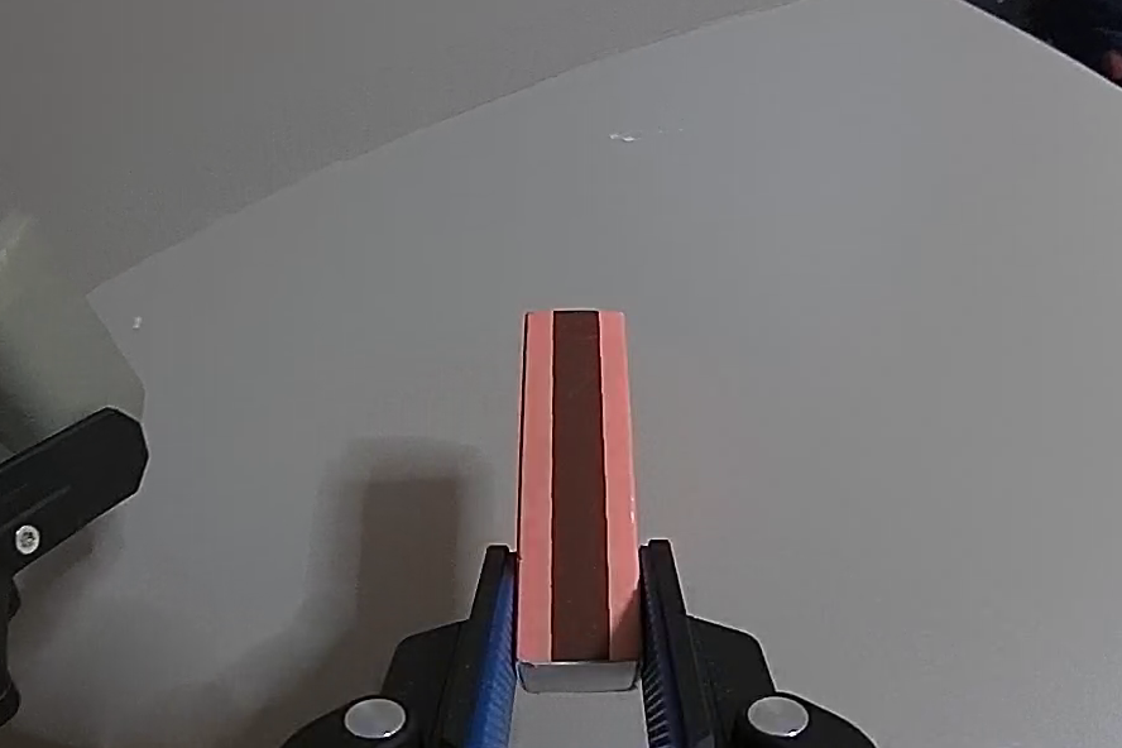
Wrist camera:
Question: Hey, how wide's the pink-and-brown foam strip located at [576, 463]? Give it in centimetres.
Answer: ~1.8 cm

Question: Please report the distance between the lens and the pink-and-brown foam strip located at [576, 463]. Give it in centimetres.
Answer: ~12.3 cm

